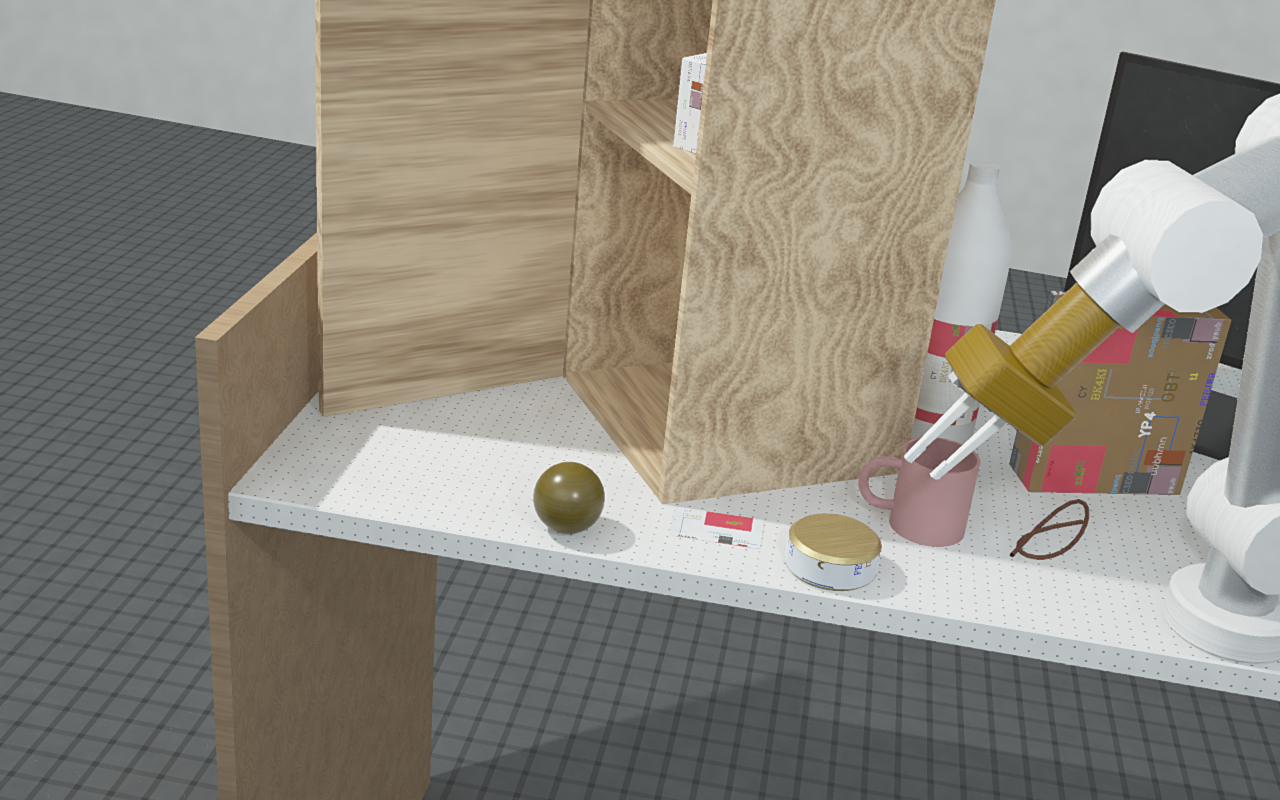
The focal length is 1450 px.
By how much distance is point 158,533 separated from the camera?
2.992 m

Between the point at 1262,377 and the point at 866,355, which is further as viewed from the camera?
the point at 866,355

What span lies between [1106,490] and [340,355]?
0.804 meters

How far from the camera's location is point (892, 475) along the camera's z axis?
4.925ft

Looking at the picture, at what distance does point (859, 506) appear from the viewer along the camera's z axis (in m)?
1.437

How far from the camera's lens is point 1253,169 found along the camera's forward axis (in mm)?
1055

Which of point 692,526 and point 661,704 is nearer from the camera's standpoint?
point 692,526

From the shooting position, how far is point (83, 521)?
3007mm

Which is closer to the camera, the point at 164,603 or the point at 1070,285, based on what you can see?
the point at 1070,285

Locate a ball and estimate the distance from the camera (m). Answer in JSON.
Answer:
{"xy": [569, 497], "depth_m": 1.302}

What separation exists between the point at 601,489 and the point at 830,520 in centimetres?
21.4

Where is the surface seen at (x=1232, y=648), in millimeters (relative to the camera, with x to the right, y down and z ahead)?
(509, 214, 1244)

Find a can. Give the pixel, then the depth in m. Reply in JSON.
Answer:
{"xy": [833, 552], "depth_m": 1.287}

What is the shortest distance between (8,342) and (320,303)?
262.3 centimetres

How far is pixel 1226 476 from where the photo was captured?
1234mm

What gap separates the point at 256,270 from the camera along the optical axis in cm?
430.3

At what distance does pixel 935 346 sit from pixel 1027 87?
11.272 feet

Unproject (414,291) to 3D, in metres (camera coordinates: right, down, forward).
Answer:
(-0.232, -0.112, 1.492)

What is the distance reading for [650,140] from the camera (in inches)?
54.55
